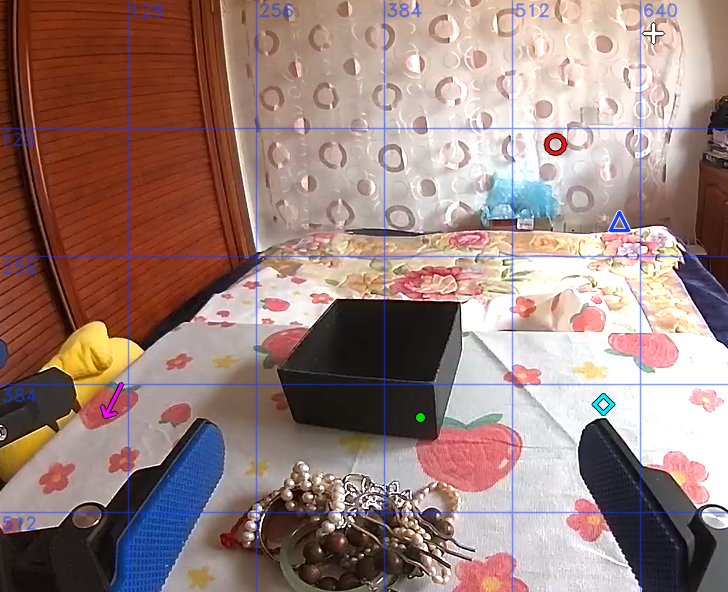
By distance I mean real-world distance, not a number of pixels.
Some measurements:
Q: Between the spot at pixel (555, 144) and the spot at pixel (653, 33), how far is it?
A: The distance of the spot at pixel (653, 33) from the spot at pixel (555, 144) is about 79.6 centimeters.
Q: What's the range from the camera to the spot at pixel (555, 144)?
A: The camera is separated from the spot at pixel (555, 144) by 188.8 centimeters.
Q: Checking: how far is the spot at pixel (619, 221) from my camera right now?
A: The z-distance from the camera to the spot at pixel (619, 221) is 189.0 centimeters.
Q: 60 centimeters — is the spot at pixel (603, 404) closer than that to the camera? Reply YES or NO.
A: YES
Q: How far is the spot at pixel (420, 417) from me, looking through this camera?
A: In camera coordinates, the spot at pixel (420, 417) has a depth of 31.1 centimeters.
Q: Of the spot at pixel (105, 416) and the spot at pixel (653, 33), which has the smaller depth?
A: Of the spot at pixel (105, 416) and the spot at pixel (653, 33), the lower depth value goes to the spot at pixel (105, 416).
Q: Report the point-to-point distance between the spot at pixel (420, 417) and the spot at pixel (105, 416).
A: Going straight from the spot at pixel (420, 417) to the spot at pixel (105, 416) covers 33.4 centimeters.
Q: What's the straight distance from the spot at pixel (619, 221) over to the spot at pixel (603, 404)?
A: As the crow flies, the spot at pixel (619, 221) to the spot at pixel (603, 404) is 195.8 centimeters.
